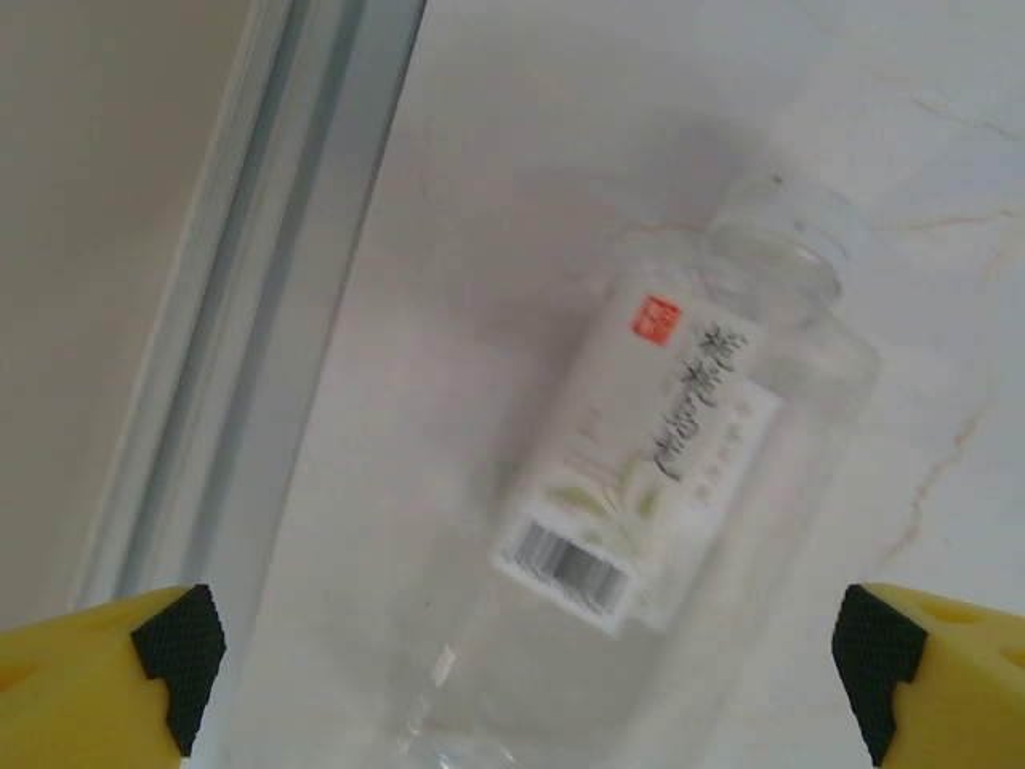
How about the white cap at x=791, y=223, does it exceed 1 centimetre across? (Y/N)
Y

Estimate the physical length of the white cap at x=791, y=223 from the picture.
roughly 3.6 centimetres

Compute the depth of the white cap at x=791, y=223 in camera coordinates.
roughly 15.9 centimetres

